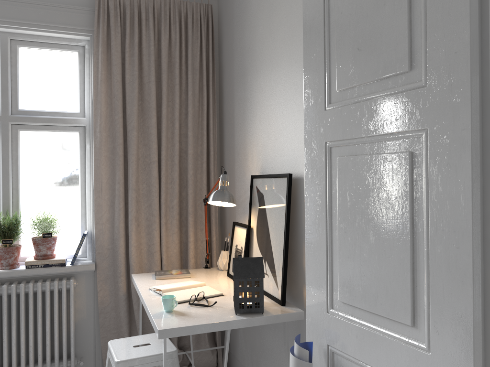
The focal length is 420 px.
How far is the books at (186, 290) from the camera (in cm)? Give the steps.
Endpoints: (149, 288), (222, 294)
Real size ≈ 38.2 cm
Size in the image = sqrt((222 - 149)^2 + (294 - 288)^2) = 73 px
Depth = focal length * real size / size in the image = 420 * 38.2 / 73 = 219.8 cm
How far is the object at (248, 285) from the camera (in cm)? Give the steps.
Endpoints: (248, 257), (249, 313)
Real size ≈ 25.1 cm
Size in the image = sqrt((249 - 248)^2 + (313 - 257)^2) = 56 px
Depth = focal length * real size / size in the image = 420 * 25.1 / 56 = 188.2 cm
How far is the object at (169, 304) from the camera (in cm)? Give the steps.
Endpoints: (169, 294), (169, 312)
Real size ≈ 8.0 cm
Size in the image = 312 - 294 = 18 px
Depth = focal length * real size / size in the image = 420 * 8.0 / 18 = 186.7 cm
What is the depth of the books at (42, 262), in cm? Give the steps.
Endpoints: (25, 261), (66, 259)
Real size ≈ 26.7 cm
Size in the image = sqrt((66 - 25)^2 + (261 - 259)^2) = 41 px
Depth = focal length * real size / size in the image = 420 * 26.7 / 41 = 273.5 cm
